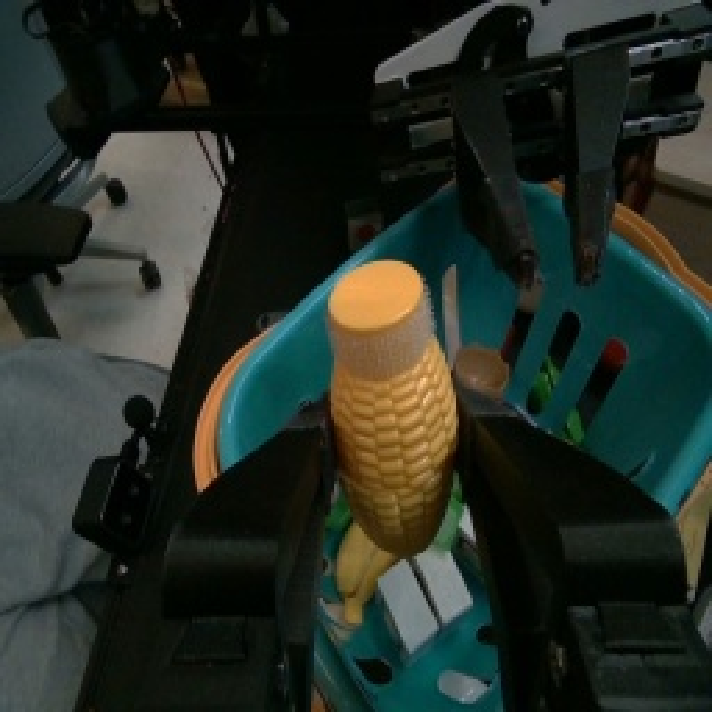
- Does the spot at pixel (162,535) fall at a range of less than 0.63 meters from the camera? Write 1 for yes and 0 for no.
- 1
